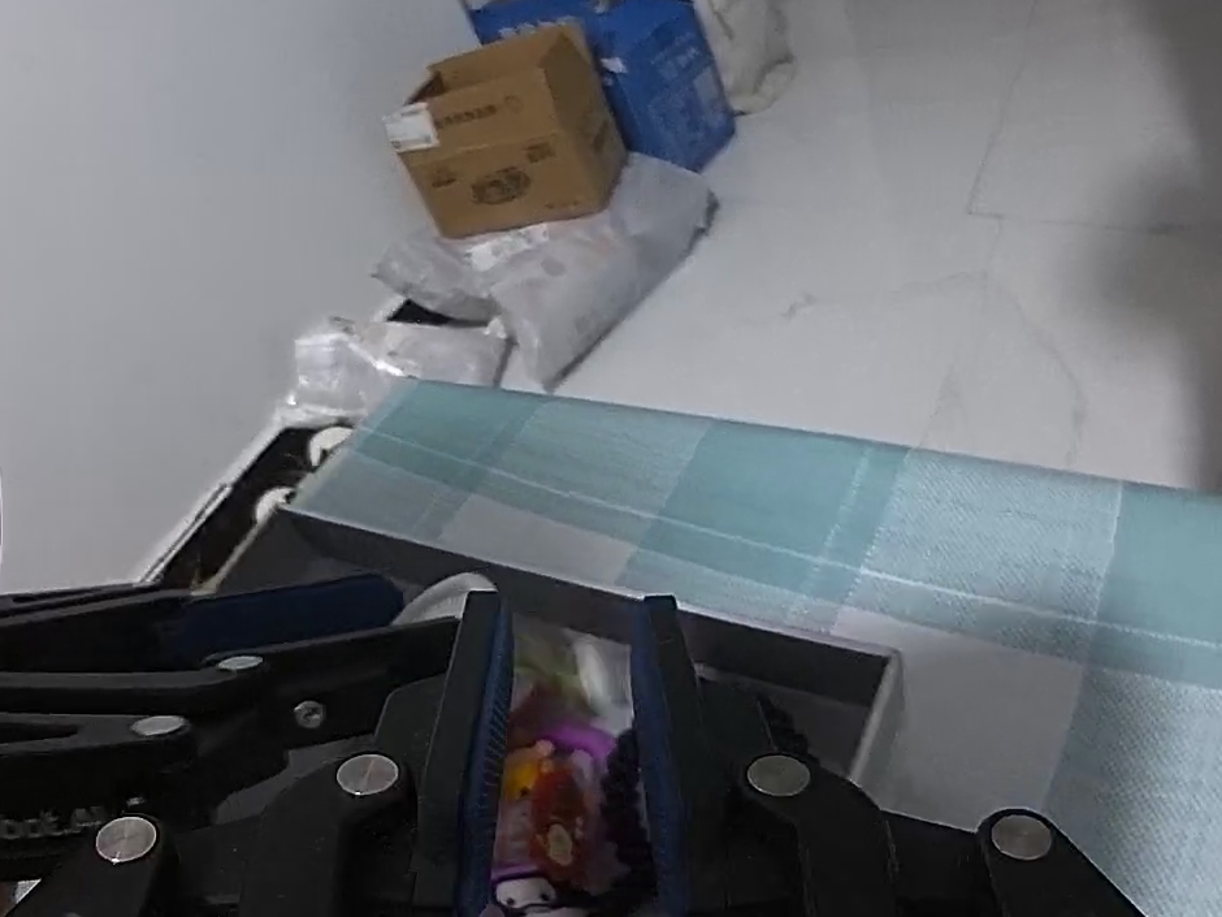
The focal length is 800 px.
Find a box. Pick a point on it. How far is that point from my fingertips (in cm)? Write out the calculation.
Where the fingertips would meet: at (574, 632), depth: about 12.9 cm
Box: at (508, 134), depth: about 100.3 cm
Ahead = object depth - fingertip depth = 100.3 - 12.9 = 87.4 cm
Right of the fingertips: about -7.9 cm
Down from the fingertips: about -39.8 cm
Distance = sqrt(ahead^2 + right^2 + down^2) = sqrt(87.4^2 + (-7.9)^2 + (-39.8)^2) = 96.4 cm
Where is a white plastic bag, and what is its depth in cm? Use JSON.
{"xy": [559, 281], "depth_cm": 100.3}
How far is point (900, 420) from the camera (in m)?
0.78
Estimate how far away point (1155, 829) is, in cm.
12.4
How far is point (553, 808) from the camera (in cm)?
16.0
